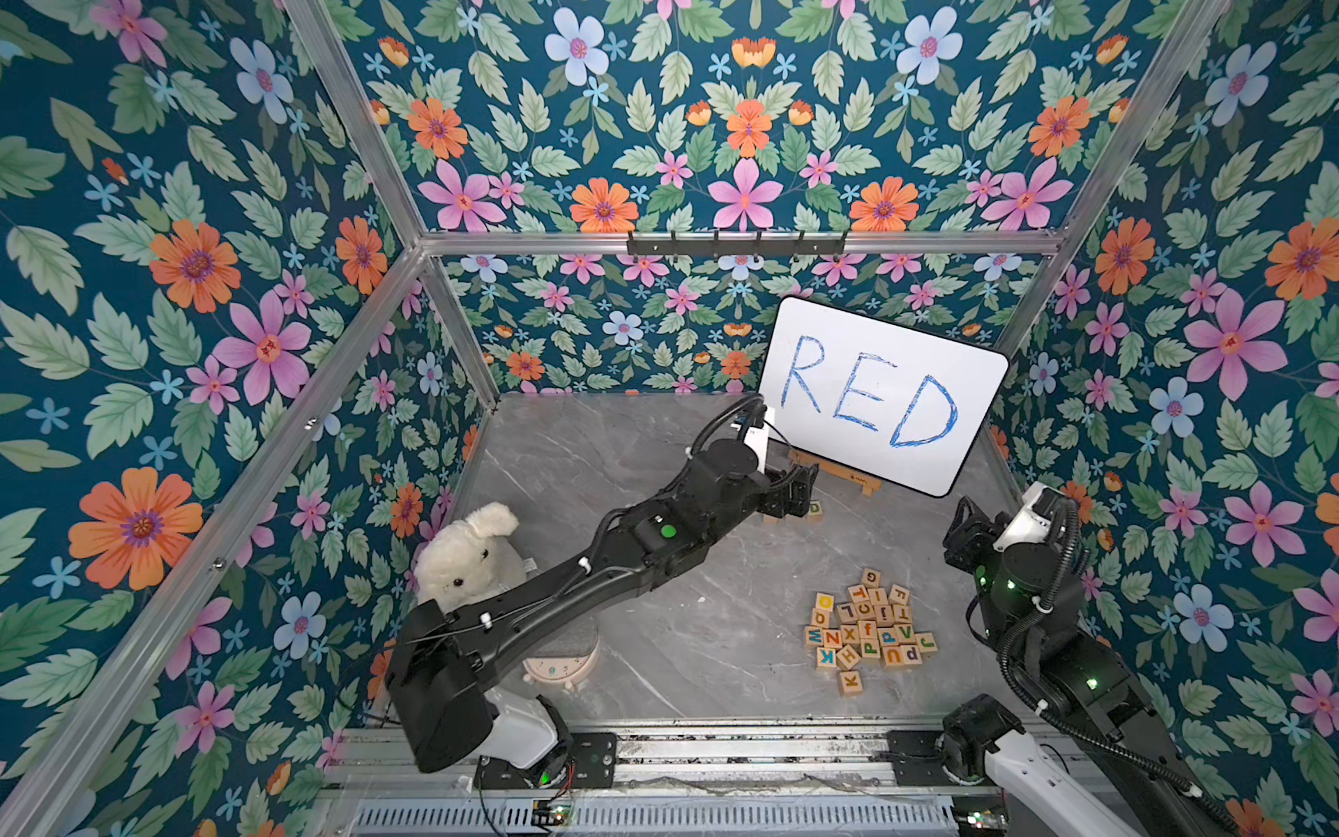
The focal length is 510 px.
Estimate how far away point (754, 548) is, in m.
0.98
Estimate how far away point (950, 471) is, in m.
0.95
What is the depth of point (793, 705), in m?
0.80
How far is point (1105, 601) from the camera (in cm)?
89.0
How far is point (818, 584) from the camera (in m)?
0.93
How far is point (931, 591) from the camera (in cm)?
92.9
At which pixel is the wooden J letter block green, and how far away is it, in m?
(926, 643), 0.839 m
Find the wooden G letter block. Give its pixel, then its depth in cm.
(871, 578), 90.6 cm
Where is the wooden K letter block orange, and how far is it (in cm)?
(849, 679), 80.1 cm
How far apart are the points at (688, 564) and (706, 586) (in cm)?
40.1
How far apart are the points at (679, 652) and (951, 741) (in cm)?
41.6
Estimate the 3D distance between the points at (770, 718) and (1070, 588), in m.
0.51
